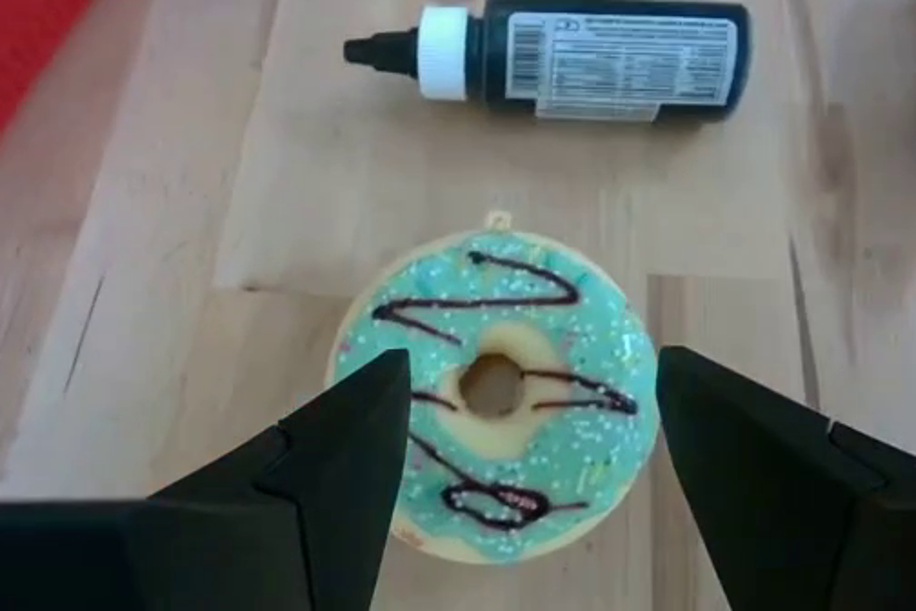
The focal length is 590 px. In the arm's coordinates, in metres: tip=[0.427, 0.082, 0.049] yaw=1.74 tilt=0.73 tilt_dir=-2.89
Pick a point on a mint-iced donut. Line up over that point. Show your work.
Mint-iced donut: pixel (517, 477)
Going straight down, the gripper lands at: (546, 405)
Gap right in the image ≈ -0.008 m
Gap up in the image ≈ -0.016 m
Image right, in the arm's axes = (cos(yaw), sin(yaw)) = (cos(1.74), sin(1.74)) = (-0.168, 0.986)
Image up, in the arm's axes = (-sin(yaw), cos(yaw)) = (-0.986, -0.168)
Move = gap right × image right + gap up × image up = -0.008 × (-0.168, 0.986) + (-0.016) × (-0.986, -0.168) = (0.017, -0.005) m
Goal = tip + move = (0.427, 0.082) + (0.017, -0.005) = (0.444, 0.077) m
Distance to move = √(0.017² + (-0.005)²) = 0.018 m
Lined up to begin with (within 0.02 m)? 0.018 < 0.02, so yes
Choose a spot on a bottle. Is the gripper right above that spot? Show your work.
Bottle: pixel (560, 57)
Going straight down, the gripper lands at: (546, 405)
Gap right in the image ≈ 0.006 m
Gap up in the image ≈ 0.097 m
Image right, in the arm's axes = (cos(yaw), sin(yaw)) = (cos(1.74), sin(1.74)) = (-0.168, 0.986)
Image up, in the arm's axes = (-sin(yaw), cos(yaw)) = (-0.986, -0.168)
Move = gap right × image right + gap up × image up = 0.006 × (-0.168, 0.986) + 0.097 × (-0.986, -0.168) = (-0.097, -0.010) m
Goal = tip + move = (0.427, 0.082) + (-0.097, -0.010) = (0.330, 0.072) m
Distance to move = √((-0.097)² + (-0.010)²) = 0.098 m
Lined up (within 0.02 m)? 0.098 ≥ 0.02, so no
